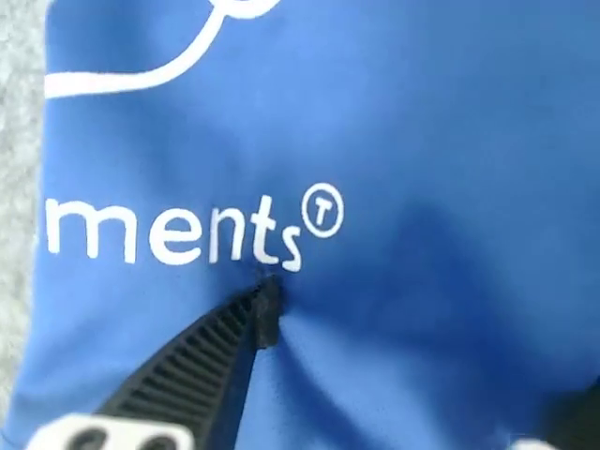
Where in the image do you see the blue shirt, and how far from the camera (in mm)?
(394, 169), 116 mm

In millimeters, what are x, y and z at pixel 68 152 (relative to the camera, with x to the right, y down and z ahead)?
(-70, -21, 124)

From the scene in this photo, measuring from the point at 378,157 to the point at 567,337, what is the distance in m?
0.069

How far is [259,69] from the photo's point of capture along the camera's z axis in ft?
0.383

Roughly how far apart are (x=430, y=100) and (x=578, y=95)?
3.4 cm

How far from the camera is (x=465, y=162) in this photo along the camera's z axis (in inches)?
4.36

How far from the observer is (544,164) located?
106mm

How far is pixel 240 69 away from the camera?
0.117 metres

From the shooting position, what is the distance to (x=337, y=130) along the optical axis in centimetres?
11.8

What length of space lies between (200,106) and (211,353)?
0.067 meters

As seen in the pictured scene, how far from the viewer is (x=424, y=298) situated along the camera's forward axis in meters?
0.122

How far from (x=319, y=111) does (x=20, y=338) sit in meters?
0.136

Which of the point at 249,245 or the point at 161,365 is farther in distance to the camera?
the point at 249,245

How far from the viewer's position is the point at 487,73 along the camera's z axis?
10.5cm

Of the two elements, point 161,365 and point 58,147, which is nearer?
point 161,365

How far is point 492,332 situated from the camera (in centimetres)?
11.7

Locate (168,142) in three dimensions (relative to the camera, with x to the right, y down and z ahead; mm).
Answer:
(-41, -24, 122)
